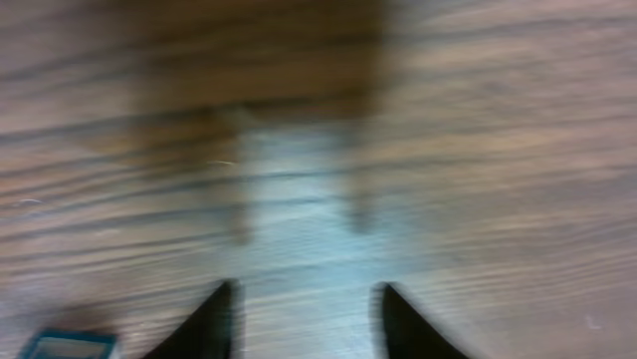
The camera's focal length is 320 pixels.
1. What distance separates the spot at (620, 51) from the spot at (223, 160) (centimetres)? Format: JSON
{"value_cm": 10.5}
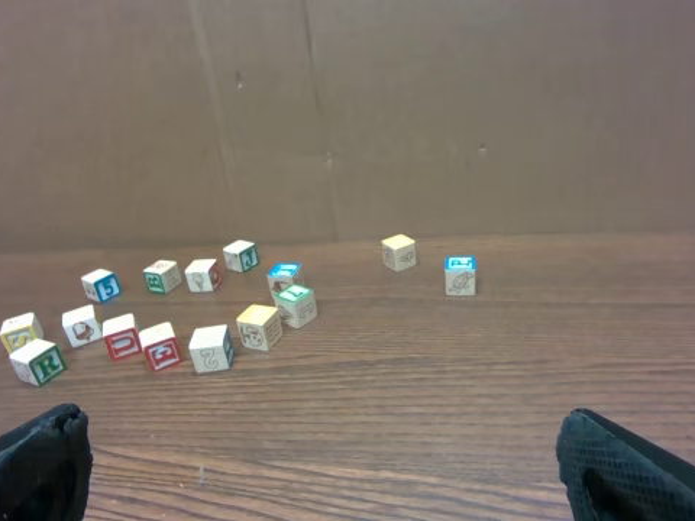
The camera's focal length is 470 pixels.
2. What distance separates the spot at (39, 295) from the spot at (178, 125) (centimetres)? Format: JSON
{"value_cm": 29.5}
